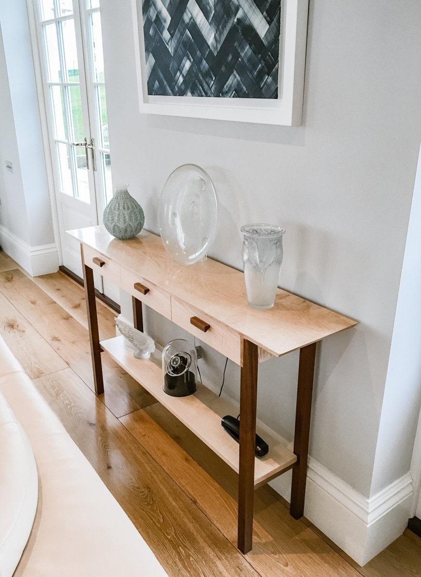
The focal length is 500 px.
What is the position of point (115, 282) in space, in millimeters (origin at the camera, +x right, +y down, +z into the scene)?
(-364, -25, 1912)

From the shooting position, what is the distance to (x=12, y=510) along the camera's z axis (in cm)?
85

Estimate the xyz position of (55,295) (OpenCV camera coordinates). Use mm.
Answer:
(-1106, 50, 3547)

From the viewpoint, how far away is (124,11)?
2.04 meters

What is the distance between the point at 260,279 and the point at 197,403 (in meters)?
0.64

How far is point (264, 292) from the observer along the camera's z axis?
1.41 meters

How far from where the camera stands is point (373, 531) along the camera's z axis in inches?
59.4

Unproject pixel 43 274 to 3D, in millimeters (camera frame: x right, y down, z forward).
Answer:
(-1332, -110, 3963)

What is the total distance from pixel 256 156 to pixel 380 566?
4.33 ft

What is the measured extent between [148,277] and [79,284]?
2.19 metres

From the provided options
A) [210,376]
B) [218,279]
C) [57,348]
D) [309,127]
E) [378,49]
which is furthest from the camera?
[57,348]

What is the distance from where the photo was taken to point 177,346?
1.91 metres

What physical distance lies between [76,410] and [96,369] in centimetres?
21

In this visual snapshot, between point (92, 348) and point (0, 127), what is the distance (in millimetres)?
2534

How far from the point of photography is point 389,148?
1.18 m

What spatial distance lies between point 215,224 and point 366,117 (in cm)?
64

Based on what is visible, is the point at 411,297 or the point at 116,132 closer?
the point at 411,297

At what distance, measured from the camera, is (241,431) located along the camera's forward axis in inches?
56.2

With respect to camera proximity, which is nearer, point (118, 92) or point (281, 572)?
point (281, 572)

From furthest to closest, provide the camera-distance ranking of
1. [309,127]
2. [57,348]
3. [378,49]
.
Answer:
[57,348] > [309,127] > [378,49]

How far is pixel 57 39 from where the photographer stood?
321cm

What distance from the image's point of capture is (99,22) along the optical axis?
2.68 m

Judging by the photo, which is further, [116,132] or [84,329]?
[84,329]
